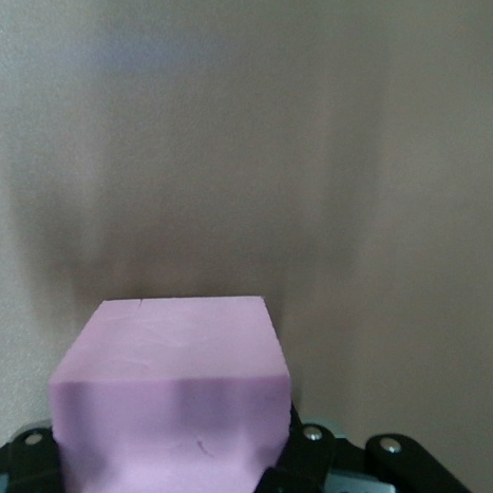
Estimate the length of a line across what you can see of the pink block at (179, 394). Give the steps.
Actual span ≈ 6.2 cm
Opposite edges: (50, 394), (289, 394)
Span in pixels = 289 - 50 = 239 px
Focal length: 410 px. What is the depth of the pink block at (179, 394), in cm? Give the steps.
Depth = focal length * actual span / span in pixels = 410 * 6.2 / 239 = 10.6 cm
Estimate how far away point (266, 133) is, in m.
0.167
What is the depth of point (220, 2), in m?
0.152
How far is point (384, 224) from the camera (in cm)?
18.8
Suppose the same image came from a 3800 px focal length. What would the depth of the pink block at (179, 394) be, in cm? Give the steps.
Depth = focal length * actual span / span in pixels = 3800 * 6.2 / 239 = 98.6 cm
